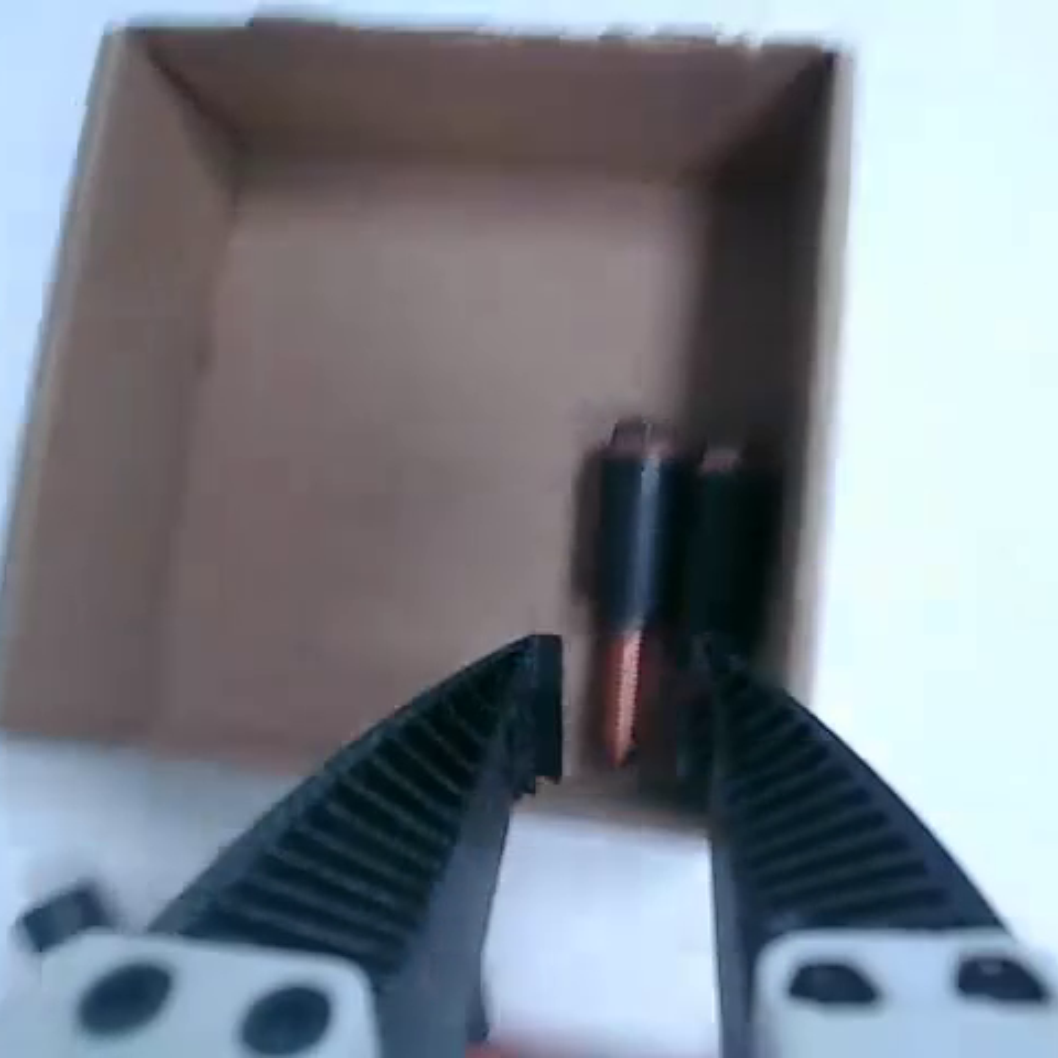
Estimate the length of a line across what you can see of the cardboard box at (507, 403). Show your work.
Actual size ≈ 15.2 cm
Edges: (38, 377), (830, 421)
Apparent size = √((830 - 38)² + (421 - 377)²) = 793 px
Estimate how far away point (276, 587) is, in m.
0.23
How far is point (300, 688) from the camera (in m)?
0.23
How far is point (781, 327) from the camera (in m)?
0.23
